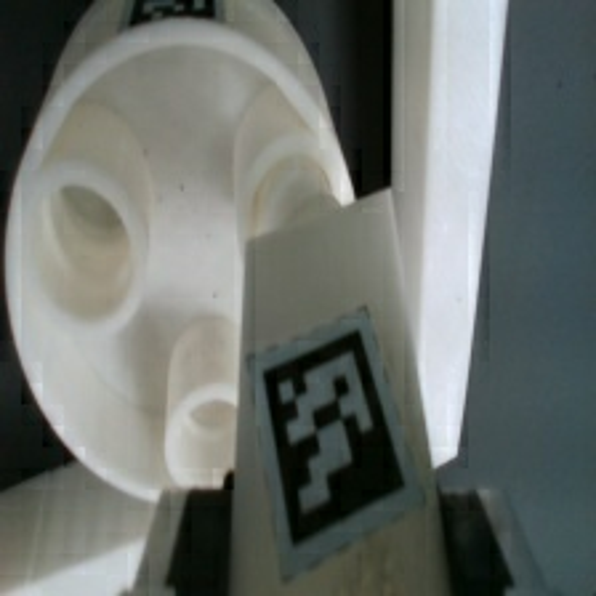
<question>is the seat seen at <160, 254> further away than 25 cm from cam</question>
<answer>no</answer>
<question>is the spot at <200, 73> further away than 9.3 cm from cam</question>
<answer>yes</answer>
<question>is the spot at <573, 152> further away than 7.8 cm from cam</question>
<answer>yes</answer>
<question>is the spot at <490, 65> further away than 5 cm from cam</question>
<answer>yes</answer>
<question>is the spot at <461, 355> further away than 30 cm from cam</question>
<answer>no</answer>
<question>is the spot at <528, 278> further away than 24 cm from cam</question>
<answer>no</answer>
